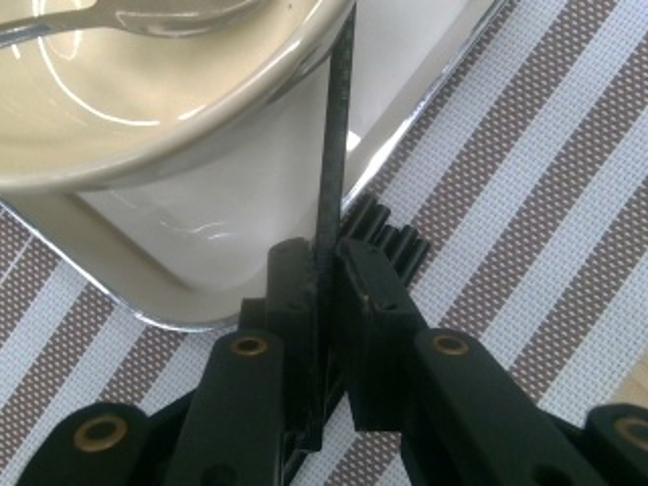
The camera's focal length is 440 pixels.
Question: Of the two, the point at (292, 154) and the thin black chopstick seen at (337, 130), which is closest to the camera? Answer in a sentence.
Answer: Between the point at (292, 154) and the thin black chopstick seen at (337, 130), the one that comes first in depth is the thin black chopstick seen at (337, 130).

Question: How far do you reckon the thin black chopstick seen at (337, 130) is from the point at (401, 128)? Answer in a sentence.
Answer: In the real scene, the thin black chopstick seen at (337, 130) and the point at (401, 128) are separated by 4.4cm, point to point.

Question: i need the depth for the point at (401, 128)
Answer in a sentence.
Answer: The distance from the camera to the point at (401, 128) comes out to 12.5cm.

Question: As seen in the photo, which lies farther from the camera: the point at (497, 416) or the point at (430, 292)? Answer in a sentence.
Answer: For the point at (497, 416) versus the point at (430, 292), the deeper object is the point at (430, 292).

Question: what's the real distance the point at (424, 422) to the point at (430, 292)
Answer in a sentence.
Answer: The distance of the point at (424, 422) from the point at (430, 292) is about 6.4cm.

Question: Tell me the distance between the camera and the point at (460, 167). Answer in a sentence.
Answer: The point at (460, 167) is at a depth of 13.0cm.

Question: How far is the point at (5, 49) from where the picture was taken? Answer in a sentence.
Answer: Looking through the camera, the point at (5, 49) is about 10.5cm away.

